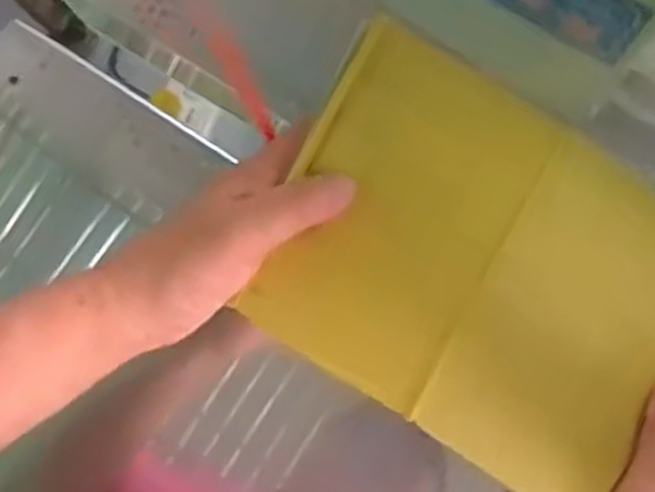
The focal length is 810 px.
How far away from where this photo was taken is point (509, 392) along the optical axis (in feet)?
1.221

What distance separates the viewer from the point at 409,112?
0.393 m

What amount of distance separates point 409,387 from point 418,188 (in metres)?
0.094

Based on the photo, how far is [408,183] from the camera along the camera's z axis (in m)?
0.389

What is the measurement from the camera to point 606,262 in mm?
376

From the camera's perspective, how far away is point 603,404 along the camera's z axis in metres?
0.367

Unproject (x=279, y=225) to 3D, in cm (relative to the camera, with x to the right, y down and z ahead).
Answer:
(-2.1, -1.0, 37.4)

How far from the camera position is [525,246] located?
38.1 centimetres

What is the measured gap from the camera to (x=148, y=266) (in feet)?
1.227

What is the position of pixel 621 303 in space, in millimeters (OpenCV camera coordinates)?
(139, 27, 372)

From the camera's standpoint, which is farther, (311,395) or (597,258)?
(311,395)

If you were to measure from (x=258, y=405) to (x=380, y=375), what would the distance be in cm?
39.8

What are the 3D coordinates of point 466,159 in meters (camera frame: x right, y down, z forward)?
(0.068, -0.042, 0.389)

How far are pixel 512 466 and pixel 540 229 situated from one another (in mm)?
111

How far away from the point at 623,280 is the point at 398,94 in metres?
0.141

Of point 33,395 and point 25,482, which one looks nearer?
point 33,395

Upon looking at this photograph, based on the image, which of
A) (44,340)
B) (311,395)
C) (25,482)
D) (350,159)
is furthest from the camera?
(311,395)

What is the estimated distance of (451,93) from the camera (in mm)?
394

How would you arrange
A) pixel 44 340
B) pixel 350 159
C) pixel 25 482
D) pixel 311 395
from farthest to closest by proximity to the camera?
1. pixel 311 395
2. pixel 25 482
3. pixel 350 159
4. pixel 44 340

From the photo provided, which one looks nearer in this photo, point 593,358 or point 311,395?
point 593,358

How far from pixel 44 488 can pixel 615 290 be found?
43.5 centimetres

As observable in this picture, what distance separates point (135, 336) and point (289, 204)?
0.290ft

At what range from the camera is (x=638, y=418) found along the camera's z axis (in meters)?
0.364
